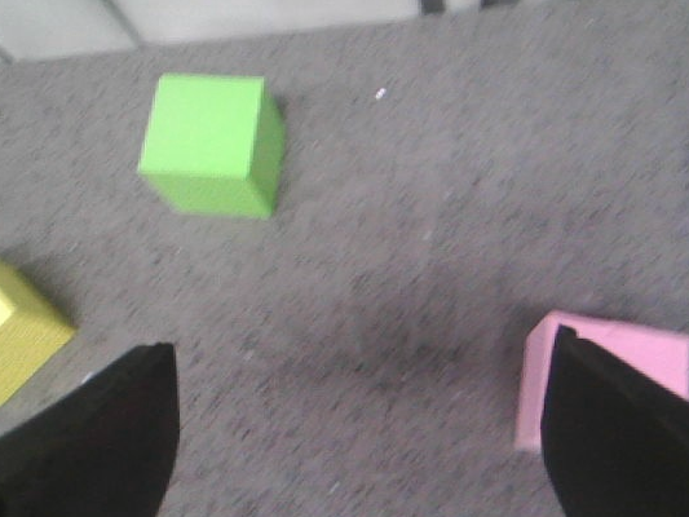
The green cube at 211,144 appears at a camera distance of 13 inches.
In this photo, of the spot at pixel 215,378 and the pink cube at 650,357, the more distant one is the spot at pixel 215,378.
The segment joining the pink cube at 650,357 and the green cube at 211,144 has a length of 9 inches.
